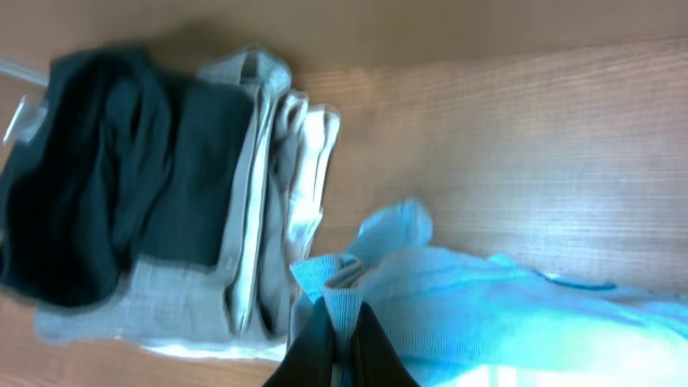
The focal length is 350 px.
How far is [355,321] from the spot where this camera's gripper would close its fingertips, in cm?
1.7

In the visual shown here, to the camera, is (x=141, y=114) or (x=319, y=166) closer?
(x=141, y=114)

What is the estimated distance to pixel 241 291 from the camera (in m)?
0.259

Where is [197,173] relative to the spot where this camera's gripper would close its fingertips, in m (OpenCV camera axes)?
(-0.103, -0.048, 0.150)

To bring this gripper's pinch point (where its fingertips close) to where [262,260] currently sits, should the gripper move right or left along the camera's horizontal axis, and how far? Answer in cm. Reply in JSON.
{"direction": "left", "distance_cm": 6.4}

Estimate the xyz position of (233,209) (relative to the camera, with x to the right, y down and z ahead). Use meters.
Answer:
(-0.086, 0.011, 0.268)

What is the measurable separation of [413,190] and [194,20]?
0.237 m

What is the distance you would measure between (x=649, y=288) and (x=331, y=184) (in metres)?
0.271

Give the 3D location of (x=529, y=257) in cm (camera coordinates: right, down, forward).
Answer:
(15.2, 5.2, 28.6)

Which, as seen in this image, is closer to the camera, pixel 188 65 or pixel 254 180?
pixel 254 180

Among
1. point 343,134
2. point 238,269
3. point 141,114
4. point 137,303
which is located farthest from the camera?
point 343,134

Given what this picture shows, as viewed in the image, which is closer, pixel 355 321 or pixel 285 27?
pixel 355 321

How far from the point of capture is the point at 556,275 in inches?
10.95

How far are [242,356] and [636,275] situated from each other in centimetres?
34.6

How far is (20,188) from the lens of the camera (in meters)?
0.214

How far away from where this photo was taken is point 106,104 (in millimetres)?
235

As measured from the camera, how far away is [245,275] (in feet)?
0.858

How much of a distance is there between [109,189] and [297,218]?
153 millimetres

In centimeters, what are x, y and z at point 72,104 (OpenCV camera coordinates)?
(-17.3, -5.7, 21.8)

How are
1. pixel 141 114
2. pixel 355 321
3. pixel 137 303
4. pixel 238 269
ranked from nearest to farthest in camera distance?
pixel 355 321 < pixel 141 114 < pixel 238 269 < pixel 137 303

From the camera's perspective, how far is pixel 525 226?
0.956 feet

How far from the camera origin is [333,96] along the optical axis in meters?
0.367

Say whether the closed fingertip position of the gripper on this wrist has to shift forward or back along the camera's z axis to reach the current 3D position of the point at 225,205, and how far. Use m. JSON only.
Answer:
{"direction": "forward", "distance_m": 0.169}

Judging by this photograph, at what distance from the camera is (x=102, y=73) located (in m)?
0.214

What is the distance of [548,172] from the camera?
0.293 metres

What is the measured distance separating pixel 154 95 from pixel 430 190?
0.759 ft

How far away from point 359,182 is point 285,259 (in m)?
0.105
